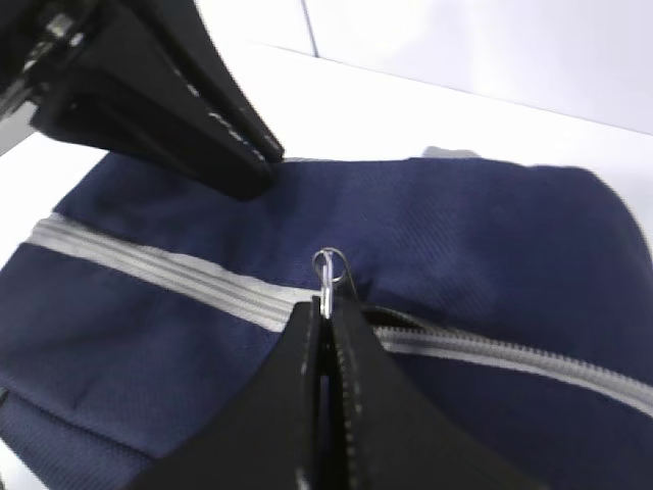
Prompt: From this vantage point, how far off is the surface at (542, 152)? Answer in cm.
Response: 41.9 cm

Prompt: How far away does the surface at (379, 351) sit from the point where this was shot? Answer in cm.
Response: 9.2 cm

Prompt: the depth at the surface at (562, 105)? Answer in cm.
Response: 42.8 cm

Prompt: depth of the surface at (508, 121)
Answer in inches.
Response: 17.7 in

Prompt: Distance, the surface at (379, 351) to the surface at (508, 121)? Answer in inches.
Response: 16.0 in

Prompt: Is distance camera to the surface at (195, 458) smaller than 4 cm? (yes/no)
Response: No

